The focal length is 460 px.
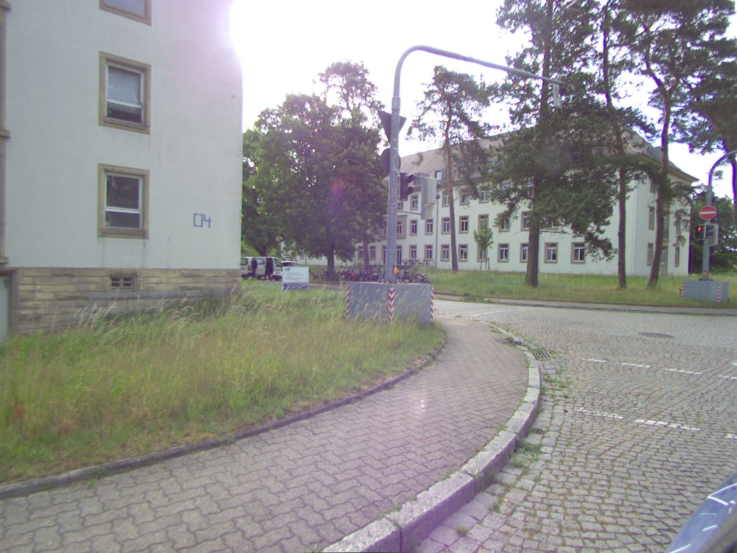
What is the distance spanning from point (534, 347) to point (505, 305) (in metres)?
8.37

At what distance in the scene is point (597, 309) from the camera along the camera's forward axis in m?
17.0

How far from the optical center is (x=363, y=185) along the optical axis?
30092mm

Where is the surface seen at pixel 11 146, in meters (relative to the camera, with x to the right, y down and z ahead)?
(-10.33, -3.61, 12.89)

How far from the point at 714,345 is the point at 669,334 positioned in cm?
142

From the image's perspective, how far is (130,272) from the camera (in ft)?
49.4

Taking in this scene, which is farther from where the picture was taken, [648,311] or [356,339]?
[648,311]

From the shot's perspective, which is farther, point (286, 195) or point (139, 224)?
point (286, 195)

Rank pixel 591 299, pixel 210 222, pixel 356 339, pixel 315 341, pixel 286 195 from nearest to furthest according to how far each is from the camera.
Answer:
pixel 356 339
pixel 315 341
pixel 210 222
pixel 591 299
pixel 286 195

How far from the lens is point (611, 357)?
327 inches

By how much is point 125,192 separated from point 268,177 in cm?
1291

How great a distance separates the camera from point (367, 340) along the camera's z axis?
7.20m

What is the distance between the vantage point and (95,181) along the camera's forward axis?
47.0 ft

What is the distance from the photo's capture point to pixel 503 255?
55934mm

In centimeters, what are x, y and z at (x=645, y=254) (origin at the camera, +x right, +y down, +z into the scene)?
(2672, -209, 4493)

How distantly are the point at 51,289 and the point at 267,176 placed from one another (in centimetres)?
1967

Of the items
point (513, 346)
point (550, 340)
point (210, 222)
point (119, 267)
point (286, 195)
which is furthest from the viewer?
point (286, 195)

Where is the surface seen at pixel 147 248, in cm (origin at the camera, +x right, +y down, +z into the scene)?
(-757, -91, 1542)

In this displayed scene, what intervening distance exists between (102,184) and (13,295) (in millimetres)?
4089

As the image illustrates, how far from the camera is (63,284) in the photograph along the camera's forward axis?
545 inches

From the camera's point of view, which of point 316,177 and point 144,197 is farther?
point 316,177

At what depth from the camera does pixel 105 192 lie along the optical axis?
14678 millimetres

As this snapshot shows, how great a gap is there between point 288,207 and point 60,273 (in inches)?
674
